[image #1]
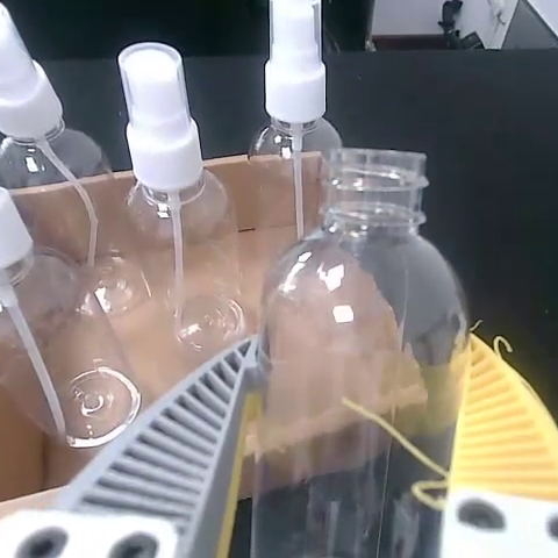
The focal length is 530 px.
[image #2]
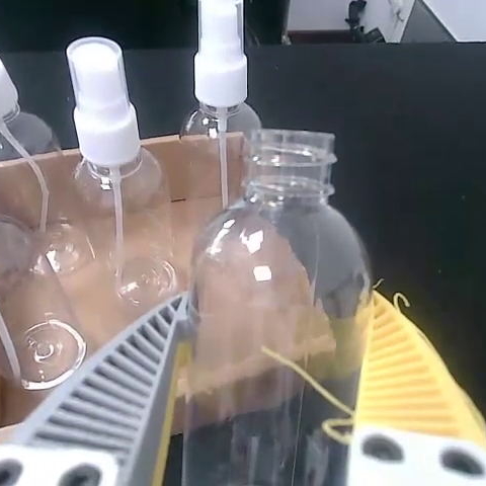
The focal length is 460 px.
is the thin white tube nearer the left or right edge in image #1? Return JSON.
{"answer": "left"}
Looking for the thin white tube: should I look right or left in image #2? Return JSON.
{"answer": "left"}
